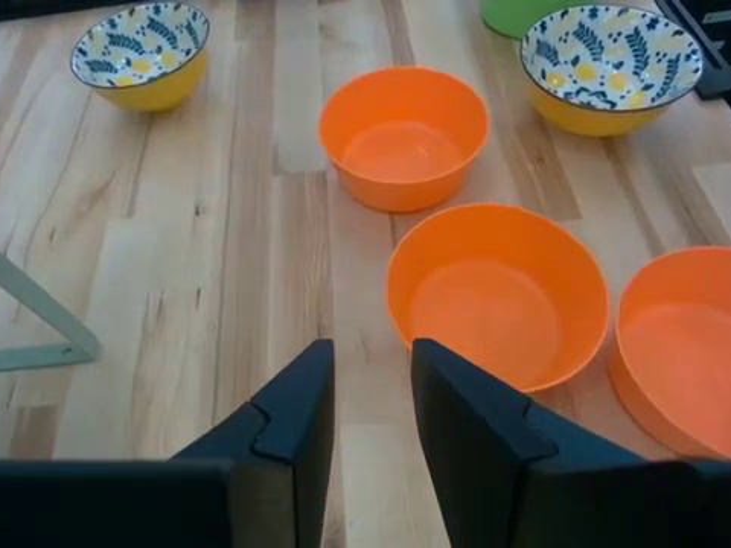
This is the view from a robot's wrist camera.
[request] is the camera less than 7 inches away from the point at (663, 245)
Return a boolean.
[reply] False
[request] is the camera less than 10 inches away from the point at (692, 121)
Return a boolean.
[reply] False
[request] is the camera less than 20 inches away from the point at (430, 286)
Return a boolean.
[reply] True
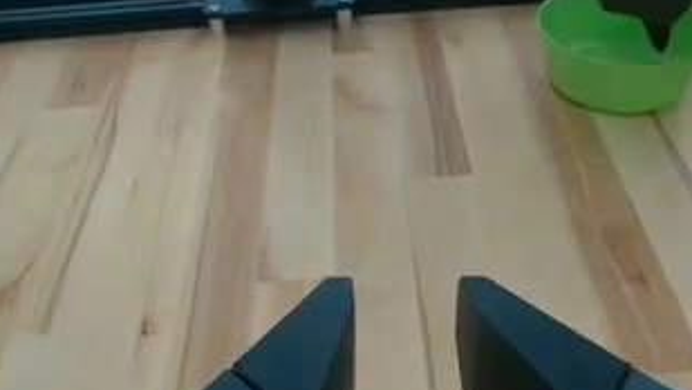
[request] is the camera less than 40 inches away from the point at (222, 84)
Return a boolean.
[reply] True
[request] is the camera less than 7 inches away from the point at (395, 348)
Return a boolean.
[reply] False
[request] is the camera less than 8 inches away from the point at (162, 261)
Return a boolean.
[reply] False
